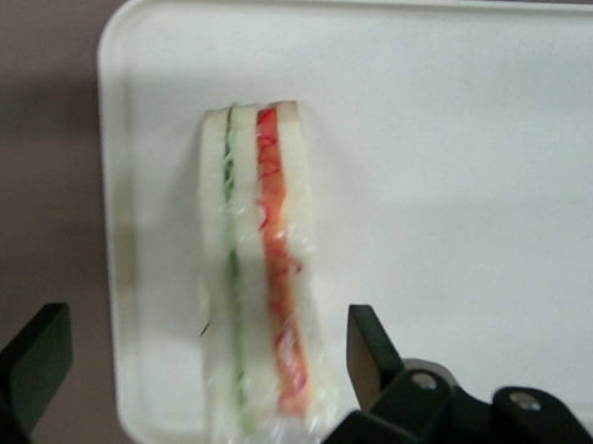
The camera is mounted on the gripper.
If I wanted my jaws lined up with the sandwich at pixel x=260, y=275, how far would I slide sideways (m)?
right: 0.018m
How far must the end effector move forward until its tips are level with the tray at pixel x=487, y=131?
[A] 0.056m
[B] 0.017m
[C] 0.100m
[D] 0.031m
[C]
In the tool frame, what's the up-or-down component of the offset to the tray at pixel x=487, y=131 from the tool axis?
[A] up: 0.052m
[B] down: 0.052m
[A]
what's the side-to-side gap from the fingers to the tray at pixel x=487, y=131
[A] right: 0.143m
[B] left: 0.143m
[A]
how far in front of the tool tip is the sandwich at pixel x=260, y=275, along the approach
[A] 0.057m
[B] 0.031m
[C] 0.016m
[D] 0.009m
[B]
